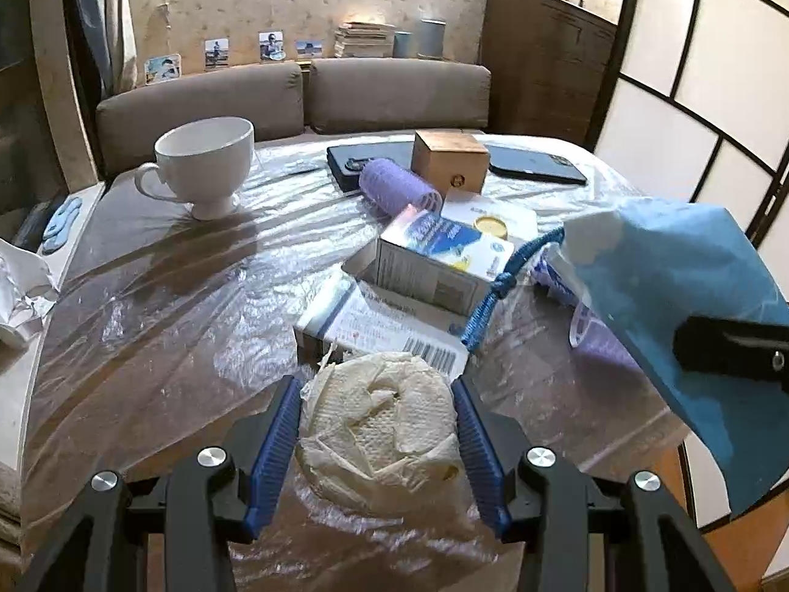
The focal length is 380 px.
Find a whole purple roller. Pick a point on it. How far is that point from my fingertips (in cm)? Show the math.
Where the fingertips would meet: at (372, 396), depth ≈ 13.1 cm
Whole purple roller: at (389, 185), depth ≈ 29.2 cm
Forward = object depth − fingertip depth = 29.2 − 13.1 = 16.1 cm
Right of the fingertips ≈ 1.3 cm
Down from the fingertips ≈ -12.6 cm
Distance = √(forward² + right² + down²) = √(16.1² + 1.3² + (-12.6)²) = 20.5 cm
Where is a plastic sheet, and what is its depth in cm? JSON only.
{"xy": [169, 341], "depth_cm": 20.3}
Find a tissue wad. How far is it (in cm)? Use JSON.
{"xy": [378, 443], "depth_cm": 10.2}
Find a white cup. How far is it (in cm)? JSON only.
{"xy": [202, 157], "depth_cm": 23.6}
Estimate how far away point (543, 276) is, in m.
0.24
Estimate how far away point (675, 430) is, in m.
0.18
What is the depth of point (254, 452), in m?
0.08
